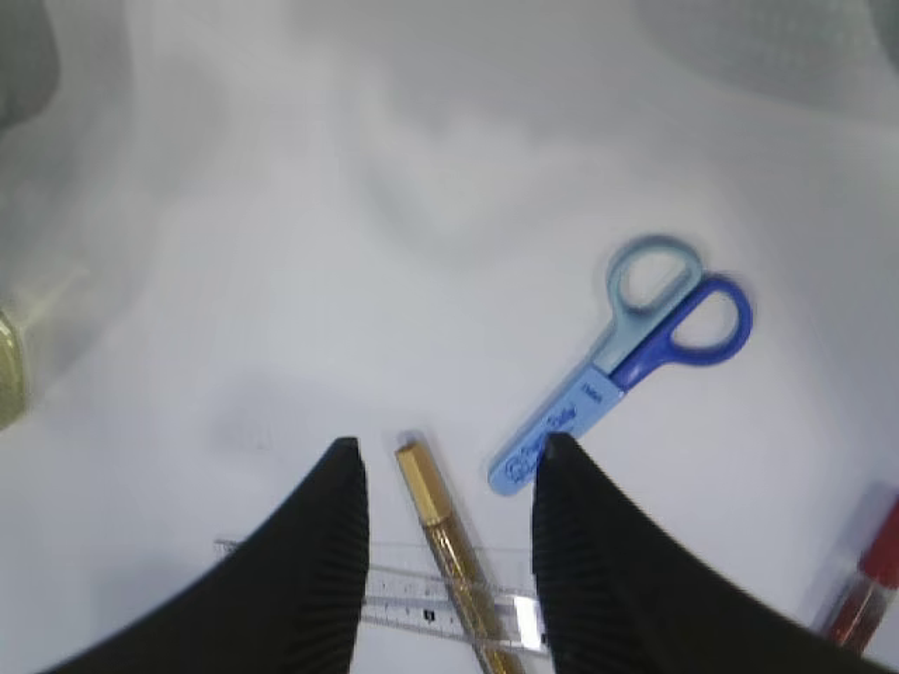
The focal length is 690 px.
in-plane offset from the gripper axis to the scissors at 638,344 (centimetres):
right by 7 and down by 4
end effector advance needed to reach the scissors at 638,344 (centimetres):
12
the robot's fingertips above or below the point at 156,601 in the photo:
above
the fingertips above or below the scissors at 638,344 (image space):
below
